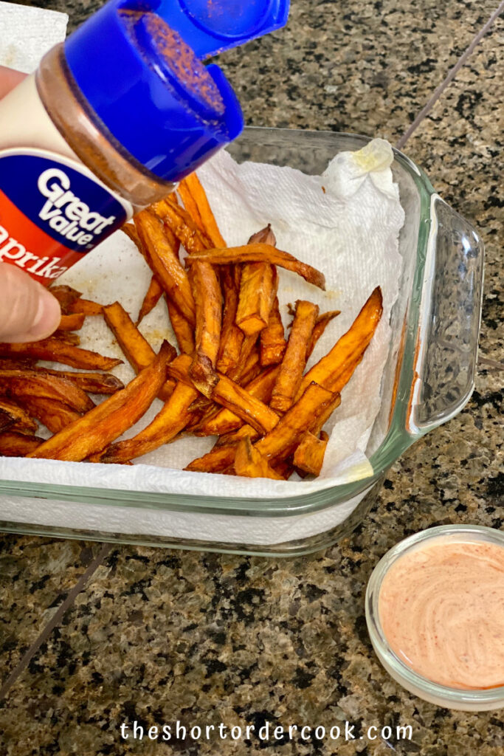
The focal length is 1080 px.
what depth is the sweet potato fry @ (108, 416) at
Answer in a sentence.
The camera is 63.1 cm from the sweet potato fry @ (108, 416).
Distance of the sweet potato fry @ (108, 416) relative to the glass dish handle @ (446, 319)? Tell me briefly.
About 20.7 cm.
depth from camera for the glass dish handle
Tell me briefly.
Maybe 63.1 cm.
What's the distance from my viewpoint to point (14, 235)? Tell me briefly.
Depth: 54.1 cm.
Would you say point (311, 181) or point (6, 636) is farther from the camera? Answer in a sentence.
Point (311, 181) is more distant.
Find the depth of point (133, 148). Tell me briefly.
Roughly 50.3 cm.
